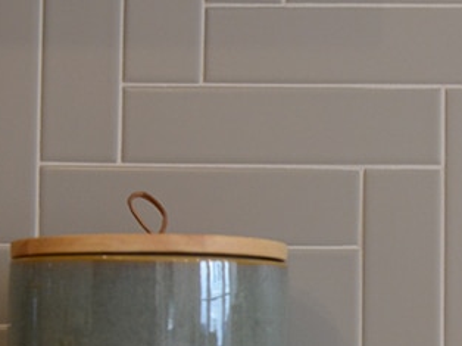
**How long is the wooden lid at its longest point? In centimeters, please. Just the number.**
15.4

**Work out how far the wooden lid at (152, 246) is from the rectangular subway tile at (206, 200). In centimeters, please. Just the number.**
16.4

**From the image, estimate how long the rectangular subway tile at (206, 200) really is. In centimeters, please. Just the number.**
20.7

